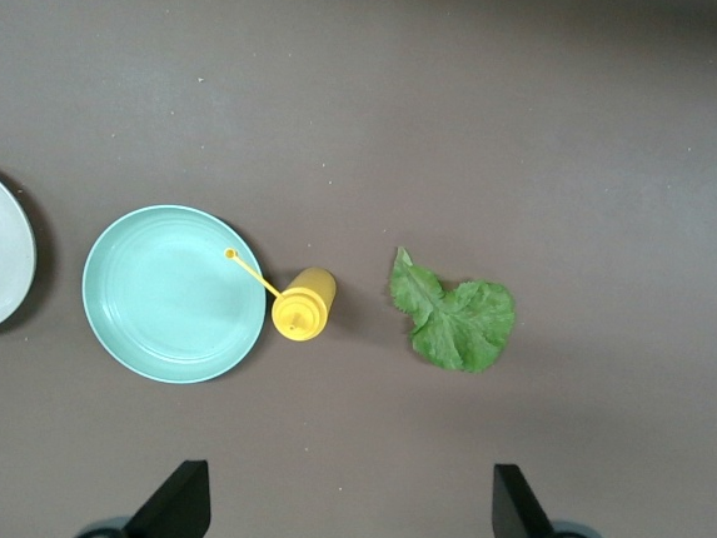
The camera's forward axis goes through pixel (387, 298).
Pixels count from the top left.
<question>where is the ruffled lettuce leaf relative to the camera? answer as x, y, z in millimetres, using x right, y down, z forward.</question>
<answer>82, 30, 558</answer>
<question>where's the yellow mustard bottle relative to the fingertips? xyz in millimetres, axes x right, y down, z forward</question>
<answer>-58, -54, 240</answer>
